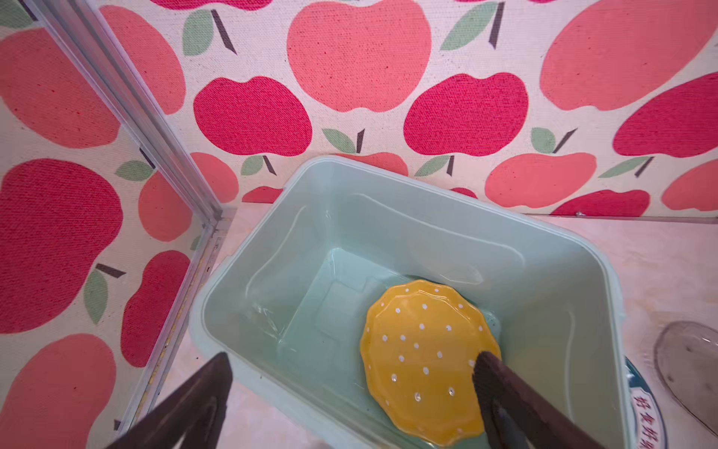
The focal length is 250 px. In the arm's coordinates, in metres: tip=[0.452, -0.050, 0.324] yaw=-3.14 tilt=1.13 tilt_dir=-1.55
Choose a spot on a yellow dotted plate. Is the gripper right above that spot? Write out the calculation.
Yellow dotted plate: pixel (426, 362)
Spot straight below the gripper: (361, 410)
Offset right in the image ≈ 0.094 m
Offset up in the image ≈ 0.051 m
Image right, in the arm's axes = (cos(yaw), sin(yaw)) = (cos(-3.14), sin(-3.14)) = (-1.000, -0.002)
Image up, in the arm's axes = (-sin(yaw), cos(yaw)) = (0.002, -1.000)
Move = offset right × image right + offset up × image up = 0.094 × (-1.000, -0.002) + 0.051 × (0.002, -1.000) = (-0.094, -0.051) m
Target = tip + move = (0.452, -0.050) + (-0.094, -0.051) = (0.358, -0.101) m
Length of the move = √((-0.094)² + (-0.051)²) = 0.107 m
Lined up (within 0.02 m)? 0.107 ≥ 0.02, so no
